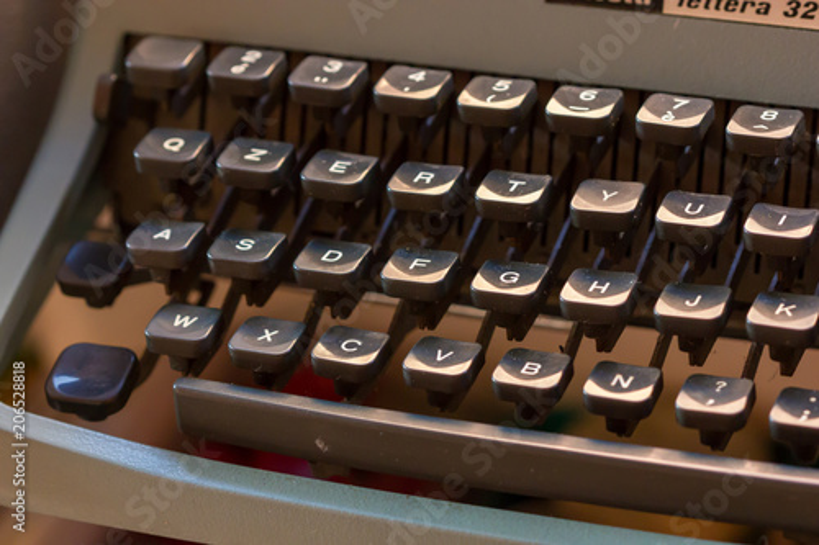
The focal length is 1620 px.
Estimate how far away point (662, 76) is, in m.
0.283
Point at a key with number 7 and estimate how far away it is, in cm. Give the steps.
Pixel: (674, 120)
Opposite edges: (638, 121), (713, 117)
Size in pixels = sqrt((713 - 638)**2 + (121 - 117)**2) = 75 px
True size ~ 1.3 cm
Depth = focal length * true size / size in pixels = 1620 * 1.3 / 75 = 28.1 cm
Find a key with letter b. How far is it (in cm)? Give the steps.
Pixel: (533, 380)
Opposite edges: (492, 382), (572, 375)
Size in pixels = sqrt((572 - 492)**2 + (382 - 375)**2) = 80 px
True size ~ 1.3 cm
Depth = focal length * true size / size in pixels = 1620 * 1.3 / 80 = 26.3 cm
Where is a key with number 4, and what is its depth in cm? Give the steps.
Pixel: (413, 90)
Opposite edges: (374, 94), (452, 89)
Size in pixels = sqrt((452 - 374)**2 + (94 - 89)**2) = 78 px
True size ~ 1.4 cm
Depth = focal length * true size / size in pixels = 1620 * 1.4 / 78 = 29.1 cm
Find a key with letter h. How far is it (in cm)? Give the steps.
Pixel: (600, 303)
Opposite edges: (587, 269), (613, 347)
Size in pixels = sqrt((613 - 587)**2 + (347 - 269)**2) = 82 px
True size ~ 1.3 cm
Depth = focal length * true size / size in pixels = 1620 * 1.3 / 82 = 25.7 cm
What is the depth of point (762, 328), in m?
0.249
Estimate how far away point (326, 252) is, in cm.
27.4
